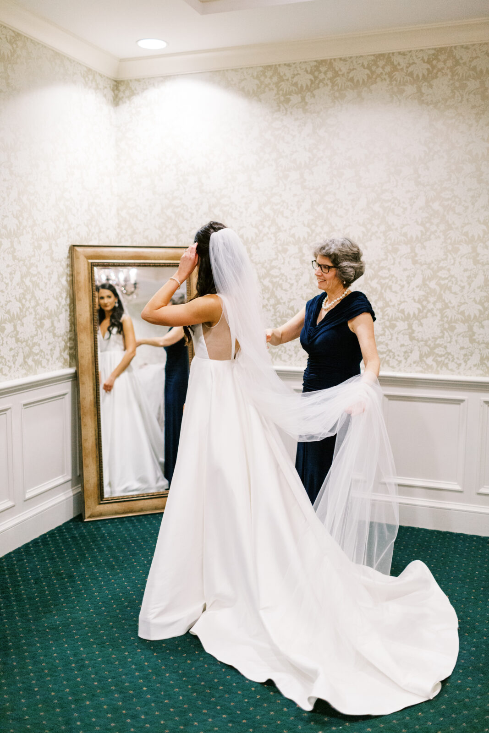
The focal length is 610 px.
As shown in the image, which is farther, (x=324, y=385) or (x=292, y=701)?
(x=324, y=385)

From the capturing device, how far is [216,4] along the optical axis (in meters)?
3.27

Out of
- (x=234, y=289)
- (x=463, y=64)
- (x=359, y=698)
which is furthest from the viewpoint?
(x=463, y=64)

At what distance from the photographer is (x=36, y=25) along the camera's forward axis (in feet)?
11.2

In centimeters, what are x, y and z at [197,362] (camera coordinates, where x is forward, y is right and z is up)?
(266, -20, 2)

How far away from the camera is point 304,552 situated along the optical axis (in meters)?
2.43

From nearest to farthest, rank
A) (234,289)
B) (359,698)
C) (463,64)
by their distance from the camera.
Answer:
(359,698)
(234,289)
(463,64)

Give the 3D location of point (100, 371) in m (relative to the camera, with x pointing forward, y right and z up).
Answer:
(3.90, -0.91, -0.03)

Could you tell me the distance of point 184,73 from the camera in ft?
13.4

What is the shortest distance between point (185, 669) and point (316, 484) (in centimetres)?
101

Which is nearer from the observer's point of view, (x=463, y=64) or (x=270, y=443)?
(x=270, y=443)

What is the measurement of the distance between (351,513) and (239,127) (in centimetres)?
269

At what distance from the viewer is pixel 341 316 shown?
112 inches

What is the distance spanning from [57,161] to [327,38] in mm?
1781

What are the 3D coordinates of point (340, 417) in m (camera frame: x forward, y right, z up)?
(2.55, 0.40, -0.21)

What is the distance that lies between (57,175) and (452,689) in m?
3.36

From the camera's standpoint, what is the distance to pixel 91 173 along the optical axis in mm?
4066

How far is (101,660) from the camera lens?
7.88ft

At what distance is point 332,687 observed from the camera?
207 centimetres

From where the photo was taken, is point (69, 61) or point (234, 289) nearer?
point (234, 289)

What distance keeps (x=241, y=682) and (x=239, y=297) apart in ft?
4.83

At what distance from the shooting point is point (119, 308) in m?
3.91

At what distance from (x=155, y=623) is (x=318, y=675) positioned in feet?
2.46
